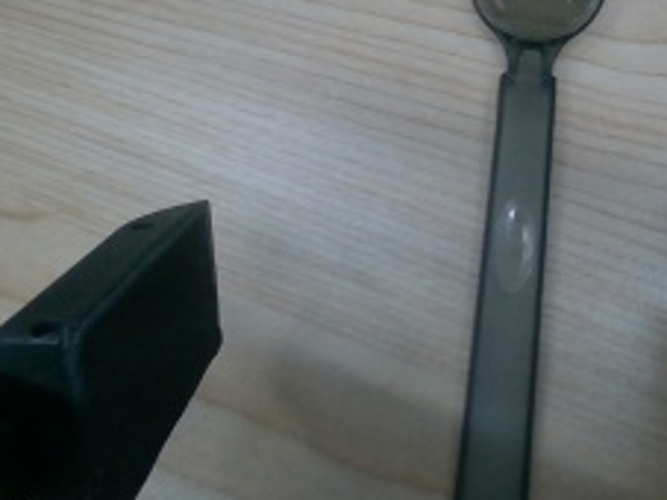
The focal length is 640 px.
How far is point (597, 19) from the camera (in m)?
0.143
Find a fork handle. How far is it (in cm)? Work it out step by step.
Location: (495, 448)
Edge pixels: (481, 296), (540, 300)
Size in the image = sqrt((540 - 481)^2 + (300 - 296)^2) = 59 px
Real size ≈ 1.0 cm
Depth = focal length * real size / size in the image = 640 * 1.0 / 59 = 10.8 cm
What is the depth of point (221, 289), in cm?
12.0
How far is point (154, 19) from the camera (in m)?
0.152
